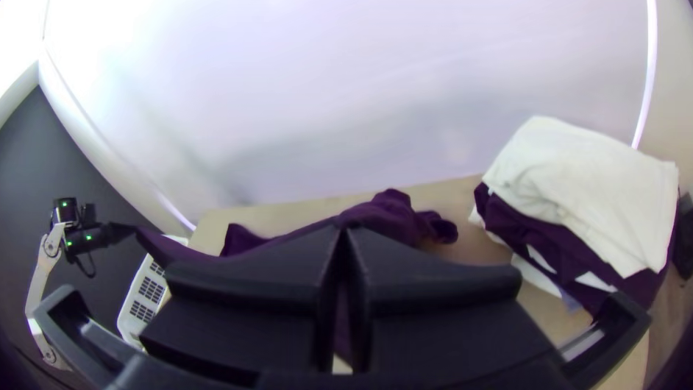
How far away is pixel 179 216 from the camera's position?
1.152m

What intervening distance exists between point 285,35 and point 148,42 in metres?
0.416

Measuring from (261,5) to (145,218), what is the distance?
1701mm

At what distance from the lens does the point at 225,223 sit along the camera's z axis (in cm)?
76.0

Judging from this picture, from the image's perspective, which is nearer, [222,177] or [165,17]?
[165,17]

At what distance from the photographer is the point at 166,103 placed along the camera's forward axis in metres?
0.575

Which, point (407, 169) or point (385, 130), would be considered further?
point (407, 169)

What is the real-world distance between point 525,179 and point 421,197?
0.246m

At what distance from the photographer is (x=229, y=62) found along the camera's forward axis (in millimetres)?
456

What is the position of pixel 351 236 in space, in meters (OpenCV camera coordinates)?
(0.002, 0.014, 0.082)

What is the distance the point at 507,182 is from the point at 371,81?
30.9 centimetres

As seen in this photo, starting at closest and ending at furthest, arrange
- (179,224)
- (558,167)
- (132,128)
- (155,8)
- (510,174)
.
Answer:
(558,167) < (510,174) < (155,8) < (132,128) < (179,224)

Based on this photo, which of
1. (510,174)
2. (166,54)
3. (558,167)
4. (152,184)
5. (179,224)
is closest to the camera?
(558,167)

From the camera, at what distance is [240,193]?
851 mm

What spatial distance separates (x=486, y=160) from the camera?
20.82 inches

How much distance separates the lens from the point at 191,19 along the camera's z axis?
369mm

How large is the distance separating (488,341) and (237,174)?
0.830 metres

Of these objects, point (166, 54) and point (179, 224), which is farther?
point (179, 224)

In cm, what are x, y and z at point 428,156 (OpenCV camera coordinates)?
(19.1, -8.7, 56.1)

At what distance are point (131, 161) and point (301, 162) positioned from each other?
918 millimetres

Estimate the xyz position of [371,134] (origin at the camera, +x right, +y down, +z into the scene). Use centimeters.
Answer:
(5.5, -13.4, 54.9)

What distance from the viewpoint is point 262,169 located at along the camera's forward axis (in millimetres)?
722

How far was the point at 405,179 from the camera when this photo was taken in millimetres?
636
